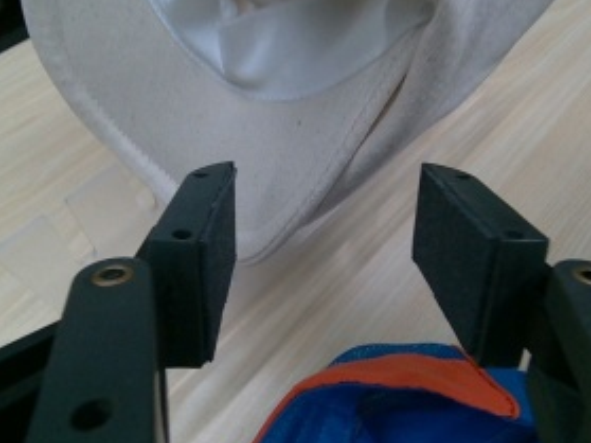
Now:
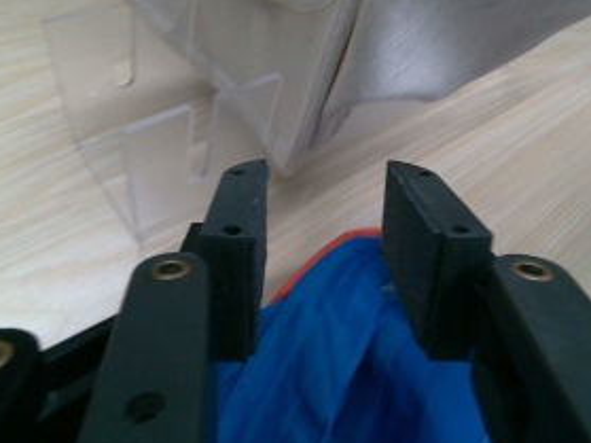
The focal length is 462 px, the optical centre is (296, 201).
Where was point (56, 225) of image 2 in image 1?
hidden
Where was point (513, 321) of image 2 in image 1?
on the gripper
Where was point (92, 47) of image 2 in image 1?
[44, 248]
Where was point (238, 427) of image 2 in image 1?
out of view
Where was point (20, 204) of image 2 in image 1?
hidden
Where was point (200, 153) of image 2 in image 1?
hidden
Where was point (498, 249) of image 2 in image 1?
hidden
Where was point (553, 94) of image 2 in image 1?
[535, 100]
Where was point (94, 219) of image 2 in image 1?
hidden
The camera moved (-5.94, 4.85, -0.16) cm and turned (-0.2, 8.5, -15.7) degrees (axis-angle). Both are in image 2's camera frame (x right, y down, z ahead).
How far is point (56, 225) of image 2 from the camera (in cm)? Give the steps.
In image 1: hidden, so can't triangulate
Depth ≈ 19.5 cm
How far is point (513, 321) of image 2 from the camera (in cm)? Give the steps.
In image 1: it moves with the camera, so can't triangulate
Depth ≈ 6.5 cm
